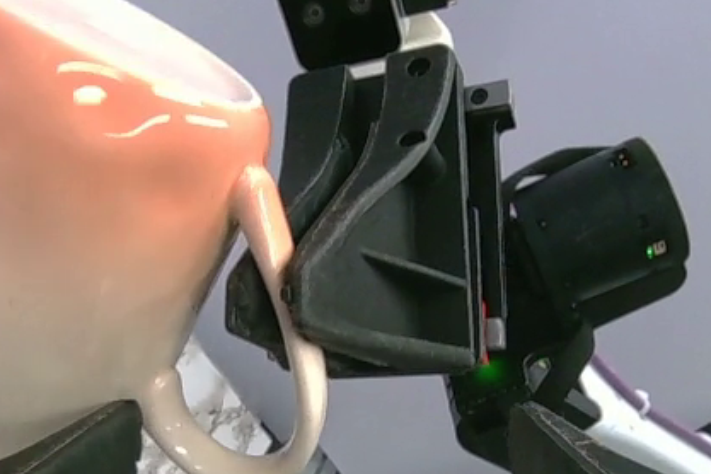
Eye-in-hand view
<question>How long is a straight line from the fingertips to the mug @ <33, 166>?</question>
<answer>around 7.6 centimetres</answer>
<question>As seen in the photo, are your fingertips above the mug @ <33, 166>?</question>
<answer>no</answer>
